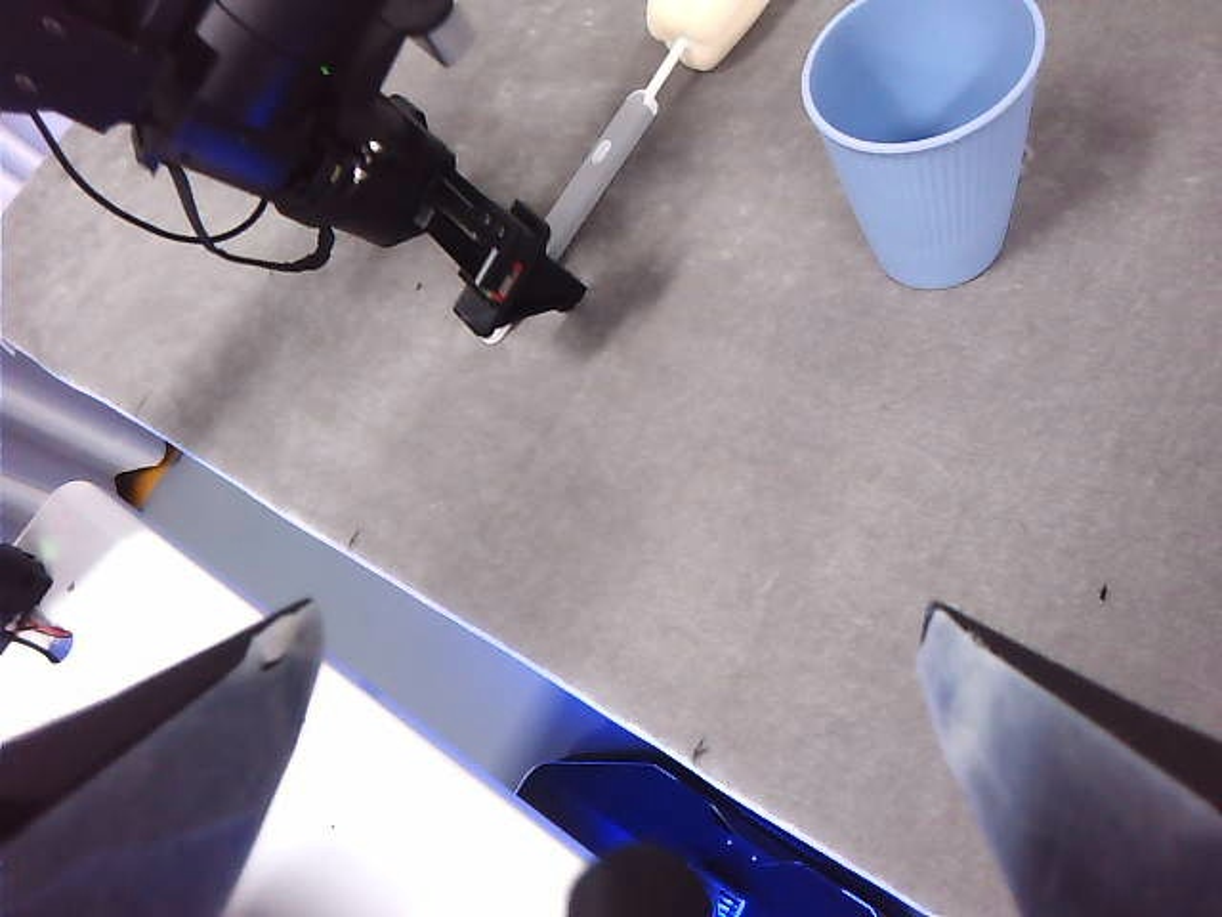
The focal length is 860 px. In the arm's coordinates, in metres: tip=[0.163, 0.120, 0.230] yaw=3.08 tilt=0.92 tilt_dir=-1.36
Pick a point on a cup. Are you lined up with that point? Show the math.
Cup: at (927, 146)
Where the gripper would land if lowered straight down: (823, 802)
Gap right in the picture ≈ 0.070 m
Gap up in the picture ≈ 0.188 m
Picture right, in the arm's axes = (cos(yaw), sin(yaw)) = (cos(3.08), sin(3.08)) = (-0.998, 0.062)
Picture up, in the arm's axes = (-sin(yaw), cos(yaw)) = (-0.062, -0.998)
Move = gap right × picture right + gap up × picture up = 0.070 × (-0.998, 0.062) + 0.188 × (-0.062, -0.998) = (-0.082, -0.183) m
Target = tip + move = (0.163, 0.120) + (-0.082, -0.183) = (0.081, -0.063) m
Distance to move = √((-0.082)² + (-0.183)²) = 0.201 m
Lined up (within 0.02 m)? 0.201 ≥ 0.02, so no
